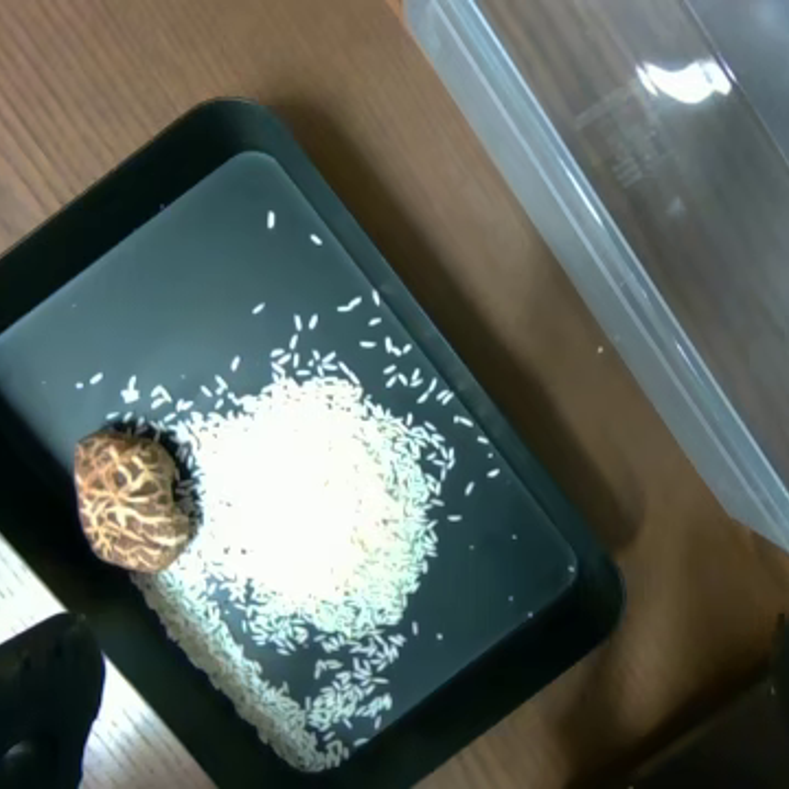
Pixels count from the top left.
the black tray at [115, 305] depth value: 313 millimeters
sideways move to the black tray: left: 143 millimeters
